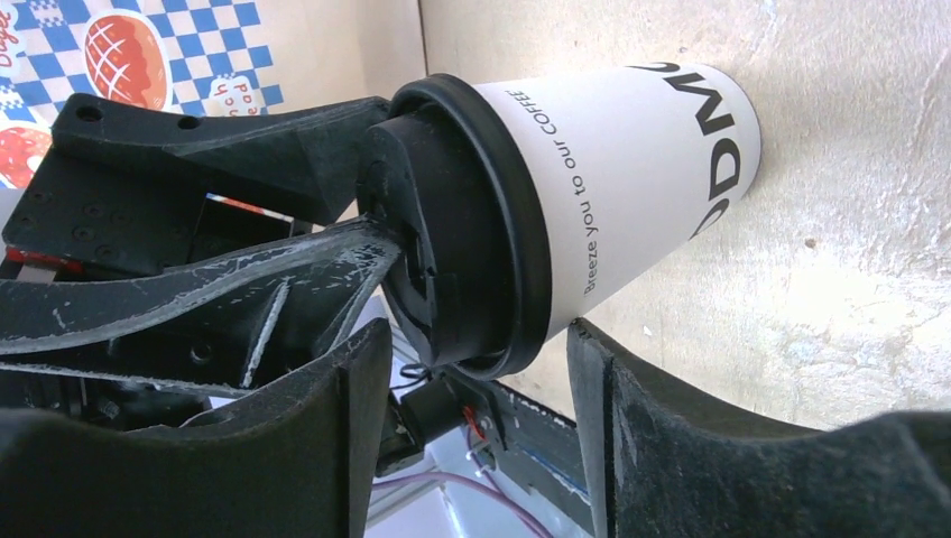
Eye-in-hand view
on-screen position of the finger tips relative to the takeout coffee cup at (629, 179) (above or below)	below
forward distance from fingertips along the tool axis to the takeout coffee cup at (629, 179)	20 mm
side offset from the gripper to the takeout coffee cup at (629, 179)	right by 41 mm
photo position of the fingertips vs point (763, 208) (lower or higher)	lower
